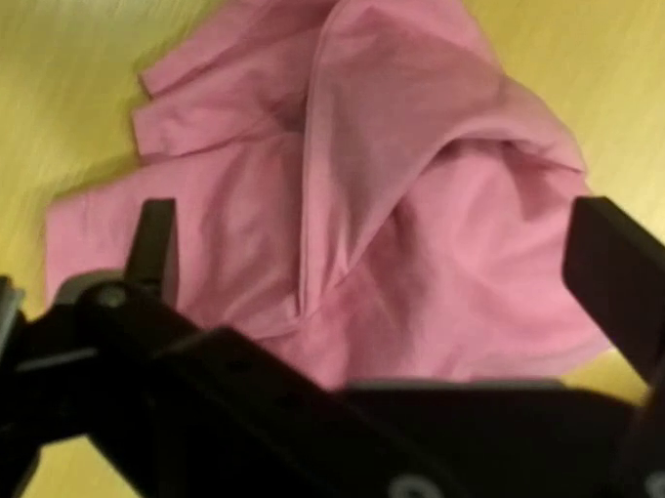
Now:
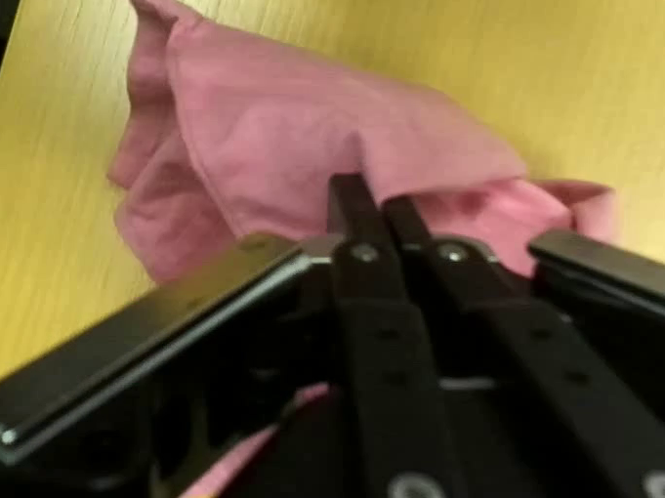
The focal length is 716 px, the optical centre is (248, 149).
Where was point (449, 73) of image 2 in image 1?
[495, 14]
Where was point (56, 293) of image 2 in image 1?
[24, 192]
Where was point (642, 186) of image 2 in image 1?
[659, 161]
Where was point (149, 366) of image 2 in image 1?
on the gripper
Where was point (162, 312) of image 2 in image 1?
on the gripper
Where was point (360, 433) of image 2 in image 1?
on the gripper
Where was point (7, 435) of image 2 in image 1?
on the gripper
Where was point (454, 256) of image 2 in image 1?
on the gripper
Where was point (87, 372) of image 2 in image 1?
on the gripper
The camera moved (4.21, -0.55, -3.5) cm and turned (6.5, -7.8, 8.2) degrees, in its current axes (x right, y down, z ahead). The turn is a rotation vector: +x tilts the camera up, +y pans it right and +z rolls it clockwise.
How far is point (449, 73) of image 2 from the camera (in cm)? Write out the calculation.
In image 1: (495, 14)
Lens distortion: small
Without the rotation = (495, 14) rotated by (-6.5, 7.8, -8.2) degrees = (587, 49)
Disparity in x = 587 - 449 = 138 px
Pixels from centre = 587 - 248 = 339 px
Depth = (focal length × move right - pixels from centre × move ahead) / disparity = (716 × 4.21 - 339 × (-3.5)) / 138 = (3014.36 - (-1186.5)) / 138 = 4200.86 / 138 = 30.4 cm
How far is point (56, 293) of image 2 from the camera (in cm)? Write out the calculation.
In image 1: (24, 192)
Lens distortion: small
Without the rotation = (24, 192) rotated by (-6.5, 7.8, -8.2) degrees = (138, 296)
Disparity in x = 138 - 56 = 82 px
Pixels from centre = 138 - 248 = -110 px
Depth = (focal length × move right - pixels from centre × move ahead) / disparity = (716 × 4.21 - (-110) × (-3.5)) / 82 = (3014.36 - 385) / 82 = 2629.36 / 82 = 32.1 cm
